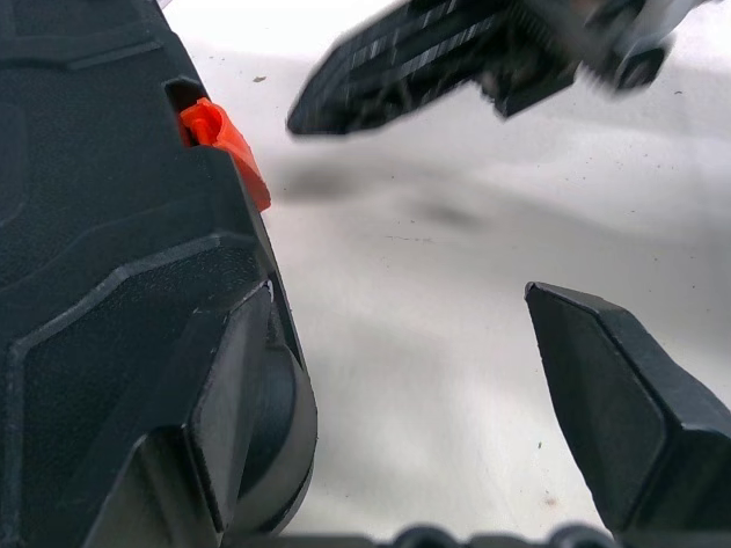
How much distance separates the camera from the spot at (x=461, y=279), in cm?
Estimated at 17.4 centimetres.

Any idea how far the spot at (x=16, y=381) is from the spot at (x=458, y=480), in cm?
The distance is about 11.7 centimetres.

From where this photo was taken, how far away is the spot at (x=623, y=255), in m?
The camera is 0.181 metres from the spot at (x=623, y=255).

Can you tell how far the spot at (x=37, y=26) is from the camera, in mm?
Looks like 186 millimetres.

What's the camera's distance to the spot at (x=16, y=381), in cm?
Roughly 10.0 centimetres from the viewpoint.

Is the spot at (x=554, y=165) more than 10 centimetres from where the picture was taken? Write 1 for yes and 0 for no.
1

